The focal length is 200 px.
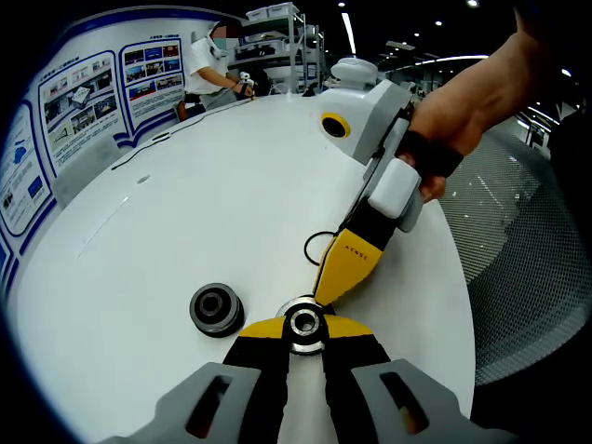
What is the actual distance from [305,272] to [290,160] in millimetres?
232

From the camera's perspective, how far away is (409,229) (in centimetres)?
12.2

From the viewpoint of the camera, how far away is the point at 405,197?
0.100 m

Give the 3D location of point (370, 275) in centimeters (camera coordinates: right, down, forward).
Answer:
(6.7, 4.8, 16.4)

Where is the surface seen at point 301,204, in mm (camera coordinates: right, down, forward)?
(6, -22, 245)

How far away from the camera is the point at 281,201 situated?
253mm

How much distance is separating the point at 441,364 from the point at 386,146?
0.174 metres

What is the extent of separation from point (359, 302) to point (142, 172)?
57.2 cm

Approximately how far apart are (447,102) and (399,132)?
0.059m

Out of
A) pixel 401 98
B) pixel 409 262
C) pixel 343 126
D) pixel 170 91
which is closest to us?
pixel 401 98

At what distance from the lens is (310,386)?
9.9 centimetres

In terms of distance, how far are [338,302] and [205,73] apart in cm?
151.9

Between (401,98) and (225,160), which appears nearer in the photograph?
(401,98)

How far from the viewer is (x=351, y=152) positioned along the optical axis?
16.6cm

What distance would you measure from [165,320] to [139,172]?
18.92 inches

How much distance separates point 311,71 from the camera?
273.9cm

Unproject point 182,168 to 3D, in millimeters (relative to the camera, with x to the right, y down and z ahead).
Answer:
(-247, -117, 369)

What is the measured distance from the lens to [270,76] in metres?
2.076

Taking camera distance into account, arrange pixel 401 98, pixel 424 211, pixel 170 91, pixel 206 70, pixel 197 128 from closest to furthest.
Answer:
pixel 401 98, pixel 424 211, pixel 197 128, pixel 206 70, pixel 170 91

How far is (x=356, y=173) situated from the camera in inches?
11.80

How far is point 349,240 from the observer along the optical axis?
112 mm

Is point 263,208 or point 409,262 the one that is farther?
point 263,208

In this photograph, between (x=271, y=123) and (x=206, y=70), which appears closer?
(x=271, y=123)
